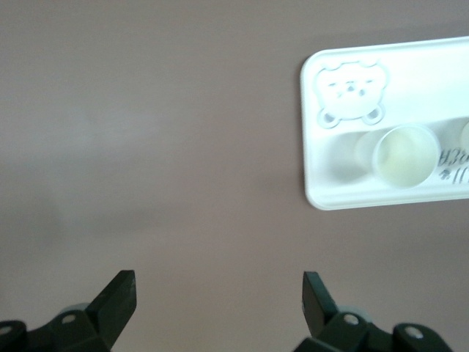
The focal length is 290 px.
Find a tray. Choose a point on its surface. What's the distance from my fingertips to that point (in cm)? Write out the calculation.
Where the fingertips would meet: at (219, 286), depth: about 16.4 cm
Tray: at (411, 72), depth: about 38.8 cm
Forward = object depth - fingertip depth = 38.8 - 16.4 = 22.4 cm
Right of the fingertips: about 25.1 cm
Down from the fingertips: about -20.9 cm
Total distance = sqrt(forward^2 + right^2 + down^2) = sqrt(22.4^2 + 25.1^2 + (-20.9)^2) = 39.6 cm
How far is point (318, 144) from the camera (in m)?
0.407
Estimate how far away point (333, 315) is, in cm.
11.1
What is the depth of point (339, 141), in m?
0.407
